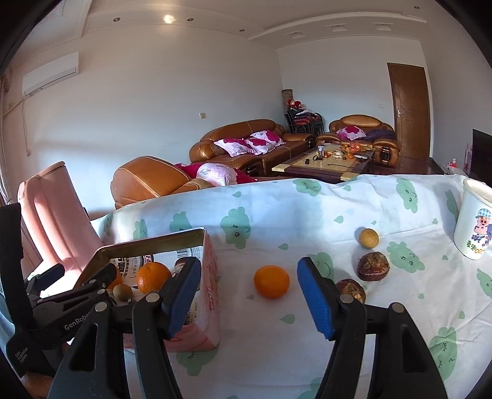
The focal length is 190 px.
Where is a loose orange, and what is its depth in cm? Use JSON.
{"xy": [271, 281], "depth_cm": 17.8}
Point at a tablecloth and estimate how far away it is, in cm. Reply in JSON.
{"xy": [307, 209], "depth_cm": 25.7}
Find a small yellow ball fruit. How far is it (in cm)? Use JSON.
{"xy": [368, 238], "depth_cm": 21.0}
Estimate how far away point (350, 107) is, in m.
3.218
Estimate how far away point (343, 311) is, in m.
0.065
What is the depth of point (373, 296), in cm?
15.2
